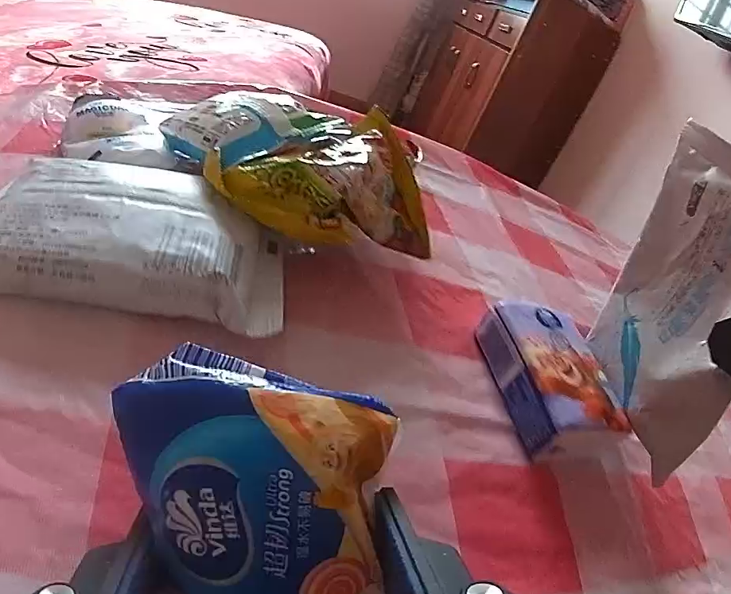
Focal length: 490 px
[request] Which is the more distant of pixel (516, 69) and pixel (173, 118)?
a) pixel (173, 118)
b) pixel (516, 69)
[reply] b) pixel (516, 69)
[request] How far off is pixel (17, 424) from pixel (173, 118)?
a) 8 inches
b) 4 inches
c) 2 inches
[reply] a) 8 inches
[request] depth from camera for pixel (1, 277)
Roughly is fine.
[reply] 5 inches.
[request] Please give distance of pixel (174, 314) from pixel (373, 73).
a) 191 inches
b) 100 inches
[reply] b) 100 inches
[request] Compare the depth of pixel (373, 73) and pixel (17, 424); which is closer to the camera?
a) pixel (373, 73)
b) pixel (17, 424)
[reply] b) pixel (17, 424)
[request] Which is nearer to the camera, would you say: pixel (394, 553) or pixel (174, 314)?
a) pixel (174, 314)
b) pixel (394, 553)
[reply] b) pixel (394, 553)
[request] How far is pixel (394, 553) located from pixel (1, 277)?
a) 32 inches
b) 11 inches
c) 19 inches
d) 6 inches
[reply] d) 6 inches
